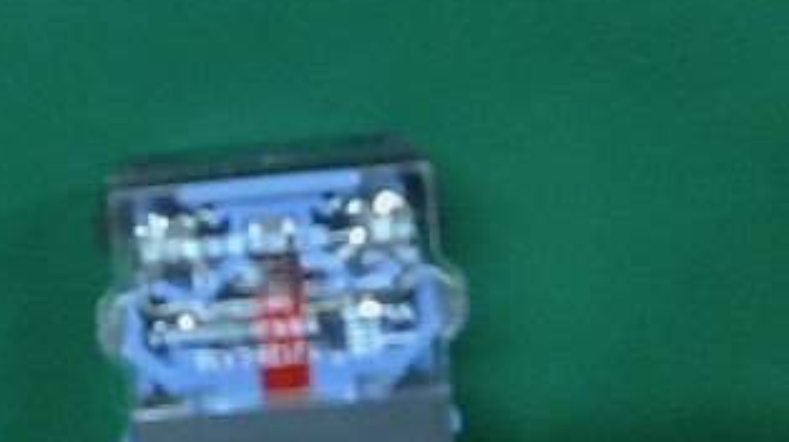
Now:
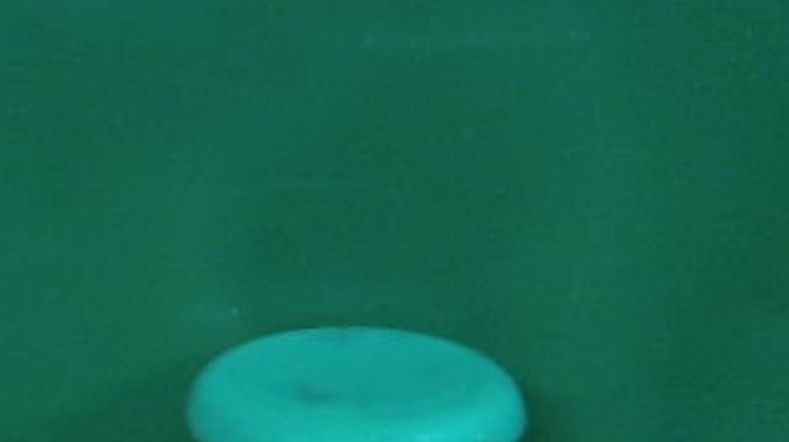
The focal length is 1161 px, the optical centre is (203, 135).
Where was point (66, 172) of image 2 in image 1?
out of view
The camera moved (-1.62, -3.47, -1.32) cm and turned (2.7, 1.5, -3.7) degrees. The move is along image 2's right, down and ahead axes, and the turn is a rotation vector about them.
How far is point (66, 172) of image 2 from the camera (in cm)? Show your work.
Same point in image 1: out of view, so can't triangulate
Estimated depth ~ 14.8 cm
